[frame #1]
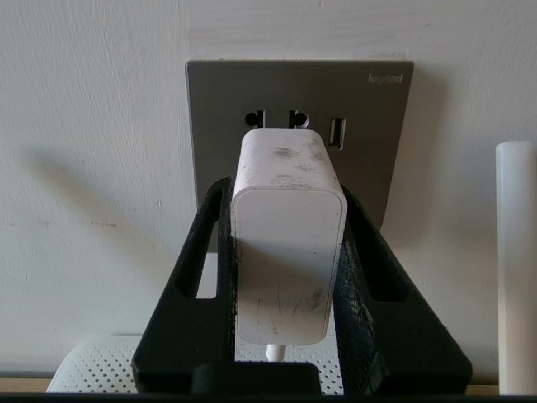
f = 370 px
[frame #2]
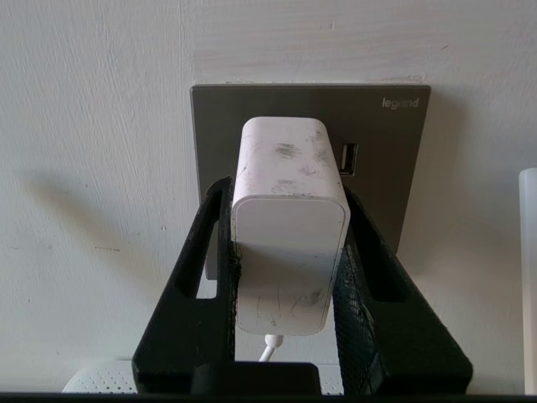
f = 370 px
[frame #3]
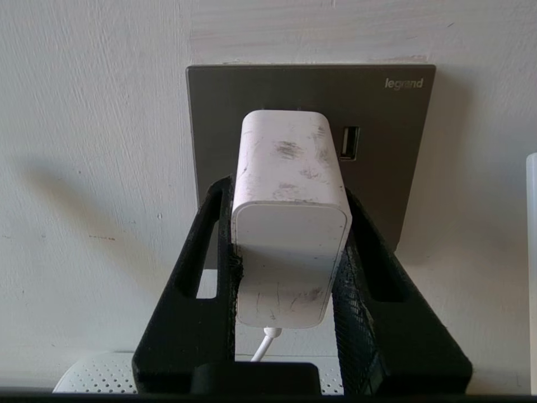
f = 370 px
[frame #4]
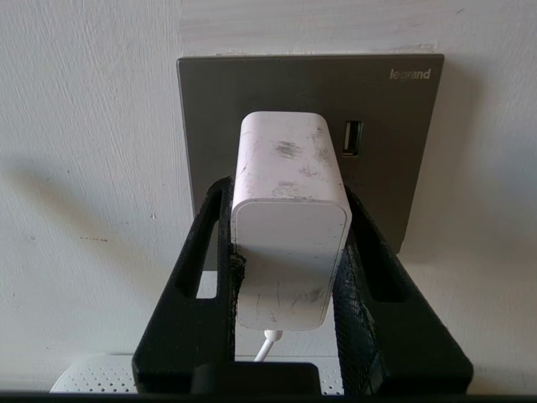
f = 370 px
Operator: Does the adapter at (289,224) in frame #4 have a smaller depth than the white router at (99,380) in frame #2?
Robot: Yes.
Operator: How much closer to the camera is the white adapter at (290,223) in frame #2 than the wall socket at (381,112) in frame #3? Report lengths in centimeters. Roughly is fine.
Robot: 4
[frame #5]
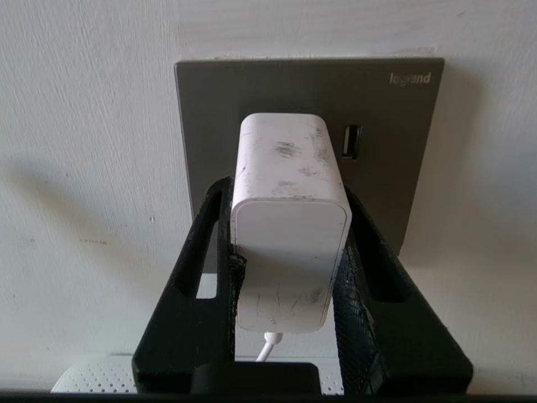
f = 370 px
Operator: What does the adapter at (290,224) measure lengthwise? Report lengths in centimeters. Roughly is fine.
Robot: 7
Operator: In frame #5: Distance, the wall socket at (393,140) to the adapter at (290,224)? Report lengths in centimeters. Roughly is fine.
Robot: 6
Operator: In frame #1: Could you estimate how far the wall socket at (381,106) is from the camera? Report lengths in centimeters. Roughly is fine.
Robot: 14
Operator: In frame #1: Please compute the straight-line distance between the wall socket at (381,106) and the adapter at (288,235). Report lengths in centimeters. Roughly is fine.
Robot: 8
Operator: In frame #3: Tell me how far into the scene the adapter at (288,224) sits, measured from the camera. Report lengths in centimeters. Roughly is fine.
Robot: 9
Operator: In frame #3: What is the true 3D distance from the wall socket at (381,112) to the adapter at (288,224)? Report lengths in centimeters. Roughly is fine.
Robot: 6
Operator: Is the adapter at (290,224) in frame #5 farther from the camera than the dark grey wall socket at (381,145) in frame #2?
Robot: No.
